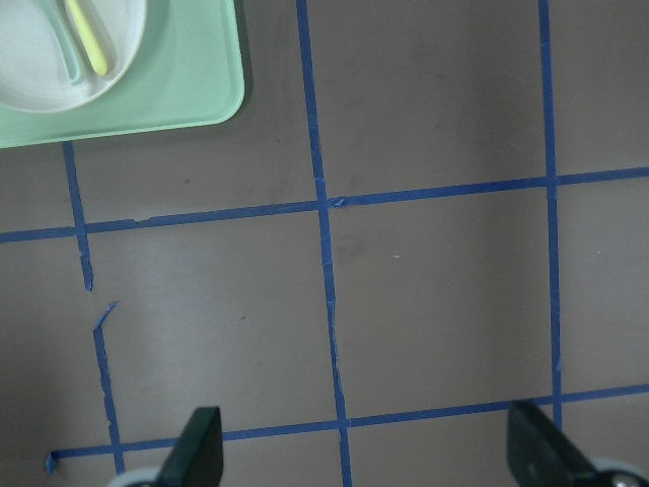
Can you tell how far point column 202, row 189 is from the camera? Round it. 47cm
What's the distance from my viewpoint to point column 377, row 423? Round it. 52cm
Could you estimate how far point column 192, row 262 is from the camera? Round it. 48cm
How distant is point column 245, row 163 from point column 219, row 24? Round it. 13cm
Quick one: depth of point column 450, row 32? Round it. 46cm
